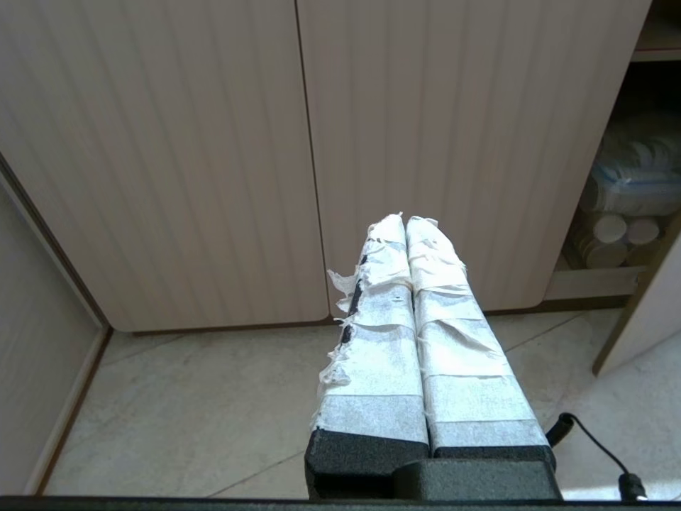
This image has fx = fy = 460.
Question: Depth estimate for the surface at x=440, y=173, please. Use centimeters.
Answer: 68.7

Question: Depth estimate for the surface at x=247, y=189, please. Use centimeters.
Answer: 70.1

Question: Depth estimate for the surface at x=281, y=321, please. Use centimeters.
Answer: 92.3

Question: Depth estimate for the surface at x=623, y=241, please. Use centimeters.
Answer: 87.8

Question: Depth estimate for the surface at x=529, y=113, please. Use centimeters.
Answer: 62.2

Question: Depth estimate for the surface at x=94, y=456, please. Use centimeters.
Answer: 79.9

Question: Looking at this photo, what's the depth of the surface at x=423, y=123 in centimeters?
Answer: 63.0

